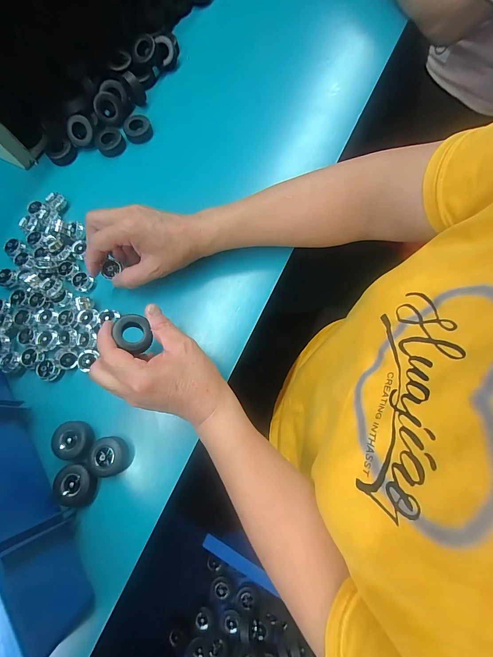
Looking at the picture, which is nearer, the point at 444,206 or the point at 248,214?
the point at 444,206

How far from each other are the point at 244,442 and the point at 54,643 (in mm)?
199

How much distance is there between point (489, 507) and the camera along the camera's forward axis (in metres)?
0.135

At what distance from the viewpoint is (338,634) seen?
0.676 feet

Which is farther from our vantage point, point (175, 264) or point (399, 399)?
point (175, 264)

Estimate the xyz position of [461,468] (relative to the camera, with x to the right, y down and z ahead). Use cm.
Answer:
(10.4, 6.8, 15.0)

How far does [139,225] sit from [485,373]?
30.5 centimetres

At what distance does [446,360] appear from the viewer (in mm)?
181

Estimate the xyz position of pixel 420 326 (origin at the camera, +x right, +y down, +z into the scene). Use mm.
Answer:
(114, -1, 204)

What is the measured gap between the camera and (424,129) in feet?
2.190

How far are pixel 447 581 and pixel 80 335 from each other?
36.5 cm

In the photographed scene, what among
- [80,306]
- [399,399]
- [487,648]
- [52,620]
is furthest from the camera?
[80,306]

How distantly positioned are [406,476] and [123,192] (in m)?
0.739

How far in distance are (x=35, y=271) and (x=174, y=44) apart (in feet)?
1.332

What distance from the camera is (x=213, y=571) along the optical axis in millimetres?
483

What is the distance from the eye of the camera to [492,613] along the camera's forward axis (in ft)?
0.406

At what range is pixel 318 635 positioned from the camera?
0.222 metres

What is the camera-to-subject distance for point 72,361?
0.350 metres

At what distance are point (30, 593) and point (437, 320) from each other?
0.348 meters

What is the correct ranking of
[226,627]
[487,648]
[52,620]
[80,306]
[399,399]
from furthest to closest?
[226,627] > [80,306] > [52,620] > [399,399] > [487,648]

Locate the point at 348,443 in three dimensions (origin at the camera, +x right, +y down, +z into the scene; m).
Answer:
(0.070, 0.079, 0.214)

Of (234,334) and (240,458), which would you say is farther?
(234,334)

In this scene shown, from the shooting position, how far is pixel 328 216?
1.053ft
